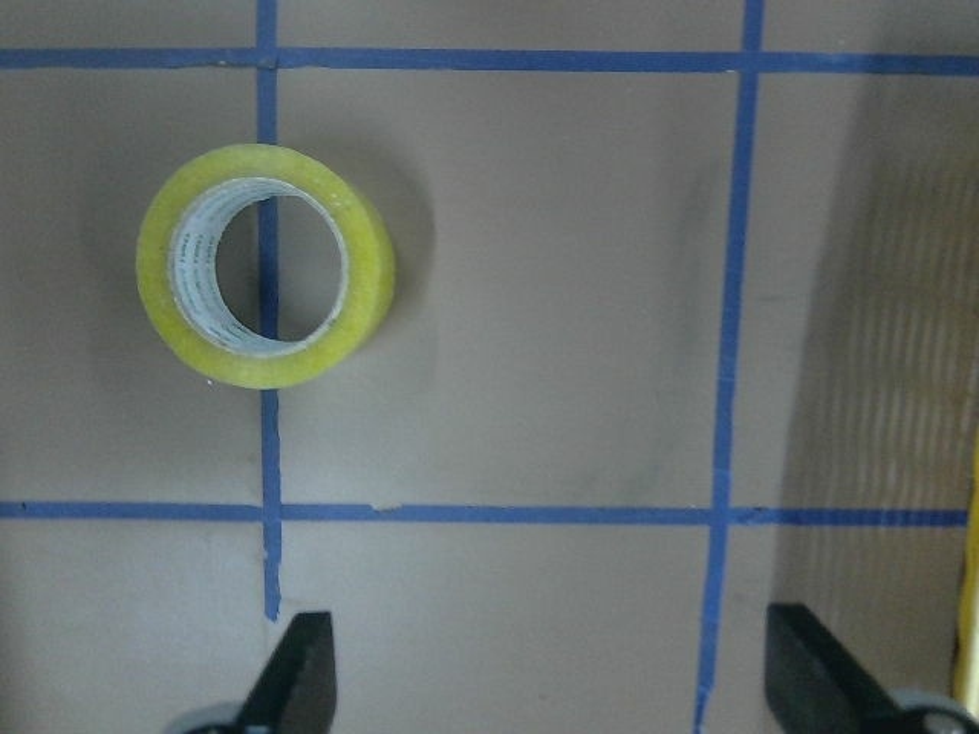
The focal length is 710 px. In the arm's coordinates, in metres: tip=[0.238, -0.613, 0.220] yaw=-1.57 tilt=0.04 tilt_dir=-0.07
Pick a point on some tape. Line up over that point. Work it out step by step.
Tape: at (202, 198)
Where the gripper would land: (517, 451)
Gap right in the picture ≈ -0.140 m
Gap up in the picture ≈ 0.128 m
Picture right, in the arm's axes = (cos(yaw), sin(yaw)) = (cos(-1.57), sin(-1.57)) = (0.001, -1.000)
Picture up, in the arm's axes = (-sin(yaw), cos(yaw)) = (1.000, 0.001)
Move = gap right * picture right + gap up * picture up = -0.140 * (0.001, -1.000) + 0.128 * (1.000, 0.001) = (0.128, 0.140) m
Target = tip + move = (0.238, -0.613) + (0.128, 0.140) = (0.366, -0.473) m
Distance to move = sqrt(0.128^2 + 0.140^2) = 0.190 m
Lined up before moving (within 0.02 m)? 0.190 >= 0.02, so no
